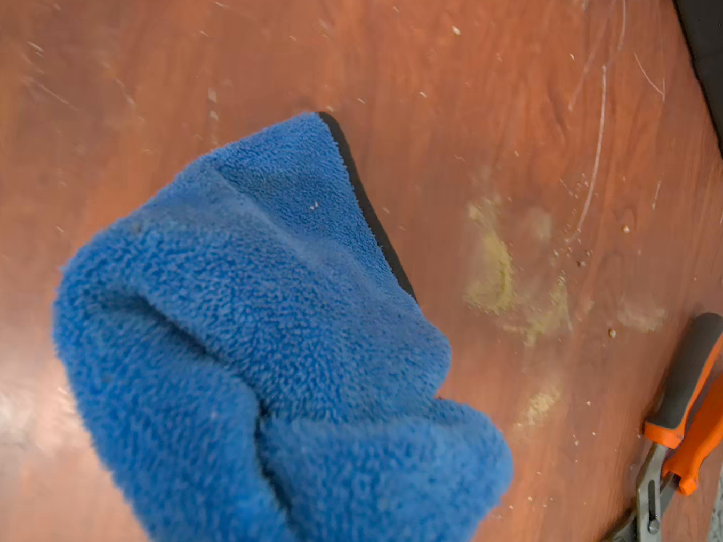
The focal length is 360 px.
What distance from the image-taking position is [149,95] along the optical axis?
14.9 centimetres

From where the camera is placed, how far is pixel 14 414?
131 millimetres

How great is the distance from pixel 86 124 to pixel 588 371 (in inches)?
13.02

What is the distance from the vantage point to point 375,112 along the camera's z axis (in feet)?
0.631

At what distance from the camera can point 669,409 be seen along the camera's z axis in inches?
11.28

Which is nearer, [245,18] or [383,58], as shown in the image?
[245,18]

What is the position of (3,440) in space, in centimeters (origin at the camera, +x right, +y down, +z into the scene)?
(-13.7, 6.1, 13.0)

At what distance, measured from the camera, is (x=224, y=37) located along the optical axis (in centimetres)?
16.0

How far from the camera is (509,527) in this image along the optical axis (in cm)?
24.2

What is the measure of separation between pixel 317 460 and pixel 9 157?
0.154 meters

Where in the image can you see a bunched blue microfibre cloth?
(268,354)

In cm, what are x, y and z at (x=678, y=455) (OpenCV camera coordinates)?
(26.6, 14.6, 30.7)

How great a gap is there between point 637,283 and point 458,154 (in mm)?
193

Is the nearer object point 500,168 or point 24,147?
point 24,147

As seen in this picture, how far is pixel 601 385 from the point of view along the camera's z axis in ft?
0.908

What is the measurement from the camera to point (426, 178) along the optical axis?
20.7 cm

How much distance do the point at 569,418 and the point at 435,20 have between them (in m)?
0.261

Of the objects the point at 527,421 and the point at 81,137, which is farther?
the point at 527,421
